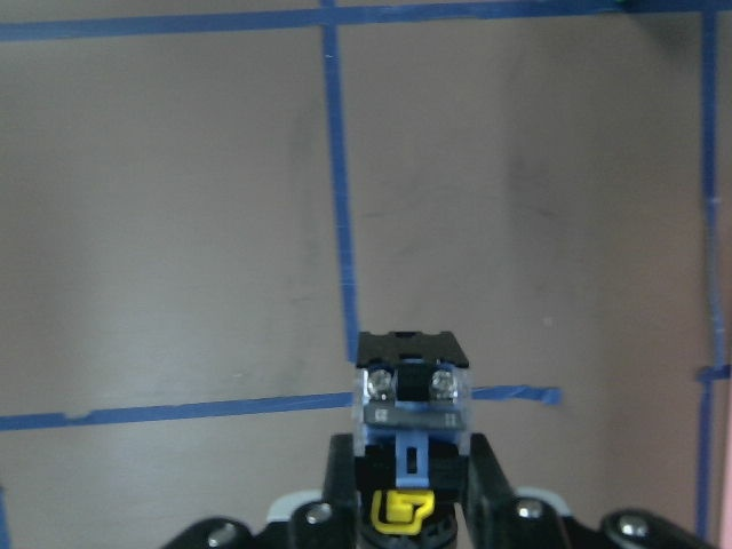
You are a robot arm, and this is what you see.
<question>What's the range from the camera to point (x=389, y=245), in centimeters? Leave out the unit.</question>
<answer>33.7</answer>
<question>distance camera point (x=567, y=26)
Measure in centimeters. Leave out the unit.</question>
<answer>32.3</answer>
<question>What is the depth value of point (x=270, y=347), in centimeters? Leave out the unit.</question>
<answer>34.2</answer>
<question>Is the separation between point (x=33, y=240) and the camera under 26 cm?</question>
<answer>no</answer>
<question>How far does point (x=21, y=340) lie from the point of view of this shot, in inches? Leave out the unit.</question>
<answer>13.1</answer>
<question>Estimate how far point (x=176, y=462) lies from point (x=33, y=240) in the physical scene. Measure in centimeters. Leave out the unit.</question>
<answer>16.7</answer>
